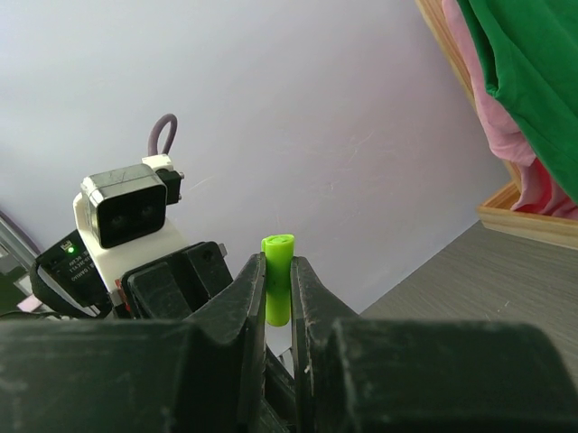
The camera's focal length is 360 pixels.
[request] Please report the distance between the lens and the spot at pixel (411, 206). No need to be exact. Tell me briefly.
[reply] It's 83 centimeters away.
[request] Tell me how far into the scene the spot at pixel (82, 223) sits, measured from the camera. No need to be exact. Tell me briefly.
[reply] Its depth is about 22 centimeters.
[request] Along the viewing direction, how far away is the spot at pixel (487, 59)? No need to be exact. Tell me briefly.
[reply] Its depth is about 39 centimeters.
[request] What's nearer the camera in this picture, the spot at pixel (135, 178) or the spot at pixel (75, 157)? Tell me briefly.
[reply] The spot at pixel (135, 178).
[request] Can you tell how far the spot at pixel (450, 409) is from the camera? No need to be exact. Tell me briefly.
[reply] The camera is 3 centimeters from the spot at pixel (450, 409).
